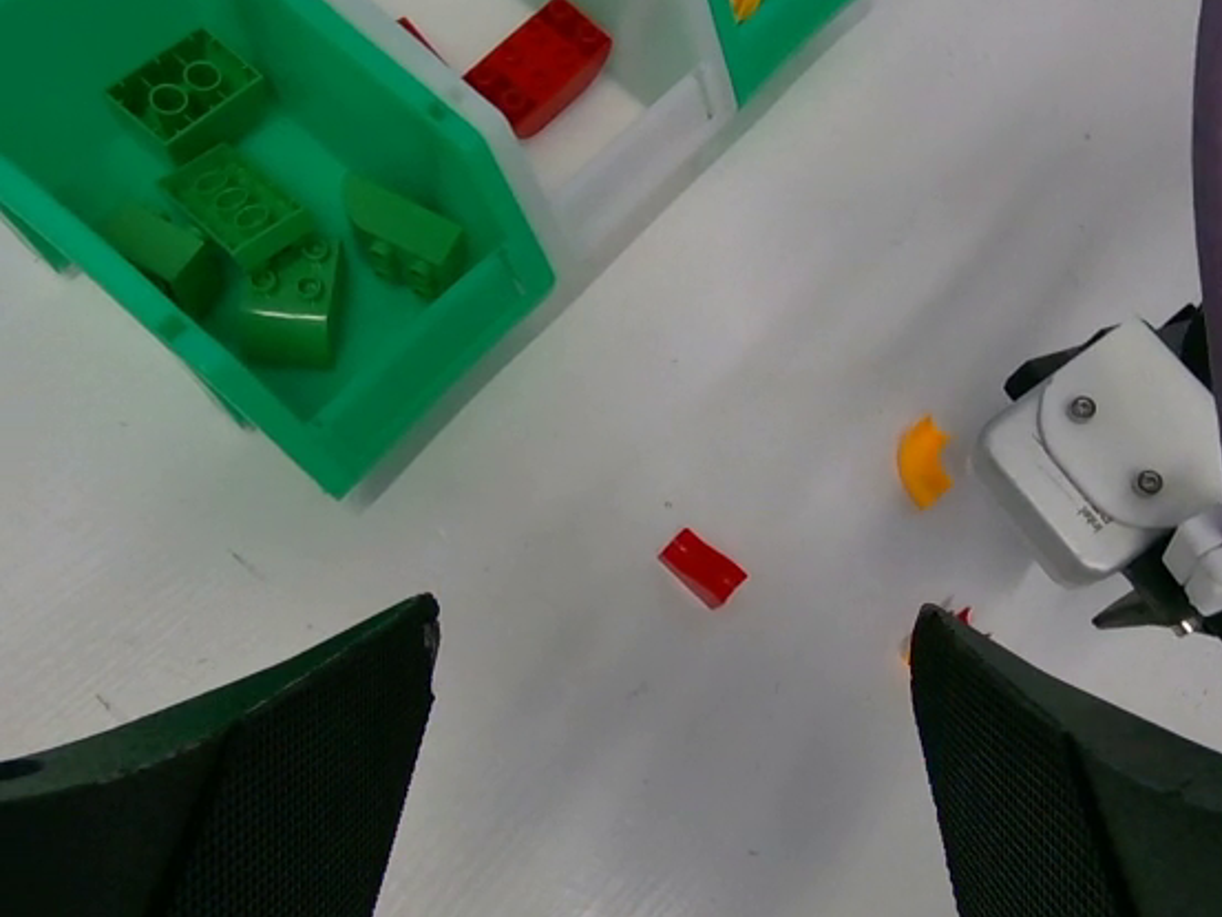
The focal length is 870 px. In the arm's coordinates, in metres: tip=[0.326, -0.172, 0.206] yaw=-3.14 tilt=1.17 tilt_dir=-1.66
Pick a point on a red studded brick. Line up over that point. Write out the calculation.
Red studded brick: at (542, 65)
Where the gripper would land: (576, 695)
Gap right in the picture ≈ -0.033 m
Gap up in the picture ≈ 0.262 m
Picture right, in the arm's axes = (cos(yaw), sin(yaw)) = (cos(-3.14), sin(-3.14)) = (-1.000, -0.002)
Picture up, in the arm's axes = (-sin(yaw), cos(yaw)) = (0.002, -1.000)
Move = gap right · picture right + gap up · picture up = -0.033 · (-1.000, -0.002) + 0.262 · (0.002, -1.000) = (0.034, -0.262) m
Target = tip + move = (0.326, -0.172) + (0.034, -0.262) = (0.360, -0.434) m
Length of the move = √(0.034² + (-0.262)²) = 0.264 m
Already lined up (within 0.02 m)? 0.264 ≥ 0.02, so no
